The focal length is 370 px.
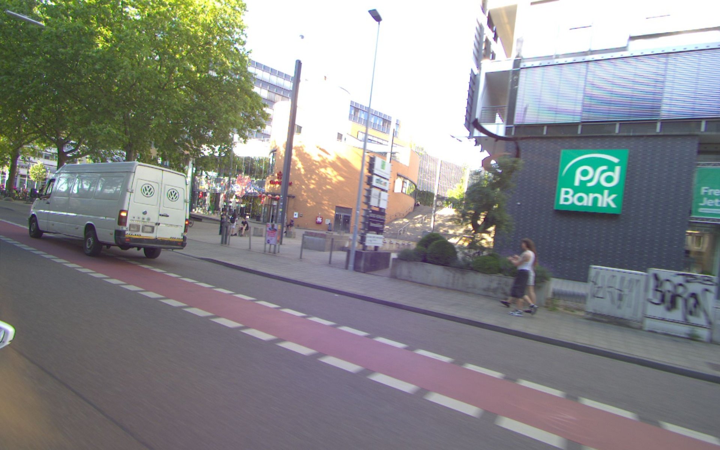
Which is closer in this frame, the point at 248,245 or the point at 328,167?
the point at 248,245

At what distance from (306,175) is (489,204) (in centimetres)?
3709

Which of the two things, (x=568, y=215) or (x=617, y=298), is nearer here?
(x=617, y=298)

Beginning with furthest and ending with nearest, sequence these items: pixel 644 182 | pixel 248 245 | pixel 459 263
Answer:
pixel 248 245, pixel 644 182, pixel 459 263

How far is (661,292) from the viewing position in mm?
8395

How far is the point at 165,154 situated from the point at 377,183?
18.0 metres

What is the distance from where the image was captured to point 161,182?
9827 millimetres

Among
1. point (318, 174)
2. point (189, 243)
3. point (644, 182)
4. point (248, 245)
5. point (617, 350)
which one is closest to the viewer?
point (617, 350)

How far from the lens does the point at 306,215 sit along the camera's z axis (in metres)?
46.0

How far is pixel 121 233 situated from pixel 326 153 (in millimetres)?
38198

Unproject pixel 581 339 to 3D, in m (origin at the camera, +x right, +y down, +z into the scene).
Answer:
(4.34, 1.99, 7.32)

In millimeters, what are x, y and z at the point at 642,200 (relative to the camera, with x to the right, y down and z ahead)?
(11570, -1392, 15269)

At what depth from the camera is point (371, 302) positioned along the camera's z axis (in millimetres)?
9230

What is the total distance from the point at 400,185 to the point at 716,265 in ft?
131

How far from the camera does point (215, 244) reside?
1772 cm

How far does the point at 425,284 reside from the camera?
1177 cm

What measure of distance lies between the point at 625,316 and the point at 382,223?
8.15 meters

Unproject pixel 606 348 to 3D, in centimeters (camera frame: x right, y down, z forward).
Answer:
(460, 204, 694)

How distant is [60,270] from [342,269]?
26.6 ft

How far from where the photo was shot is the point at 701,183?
48.6ft

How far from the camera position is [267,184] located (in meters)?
48.9

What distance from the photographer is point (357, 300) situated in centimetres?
921

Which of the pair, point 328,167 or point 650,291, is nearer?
point 650,291
